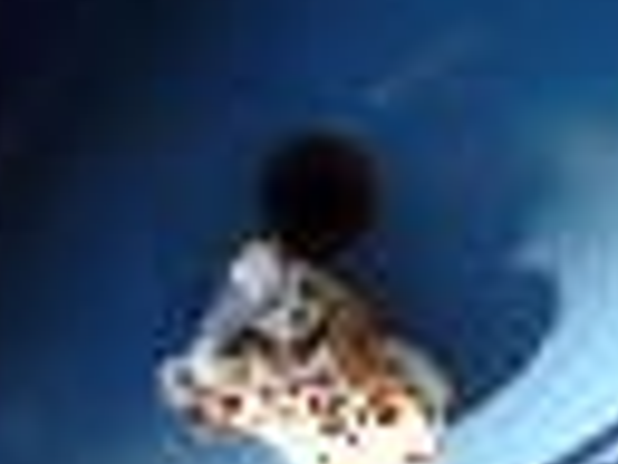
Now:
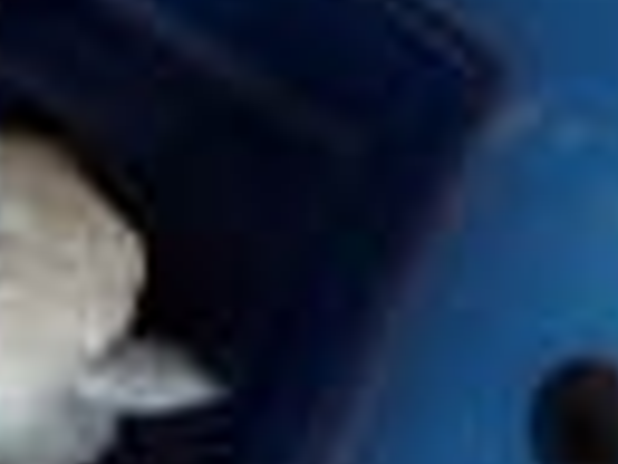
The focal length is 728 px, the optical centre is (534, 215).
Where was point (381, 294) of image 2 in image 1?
[77, 4]
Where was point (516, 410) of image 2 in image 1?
[246, 170]
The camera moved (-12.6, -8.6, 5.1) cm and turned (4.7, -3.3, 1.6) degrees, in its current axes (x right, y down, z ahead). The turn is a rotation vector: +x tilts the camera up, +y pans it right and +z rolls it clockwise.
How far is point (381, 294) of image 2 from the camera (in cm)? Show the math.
Match in image 1: (77, 4)
Lens distortion: too large to triangulate
Estimated depth: about 23.1 cm
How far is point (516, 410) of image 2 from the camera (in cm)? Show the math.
Match in image 1: (246, 170)
Lens distortion: too large to triangulate
Estimated depth: about 35.8 cm
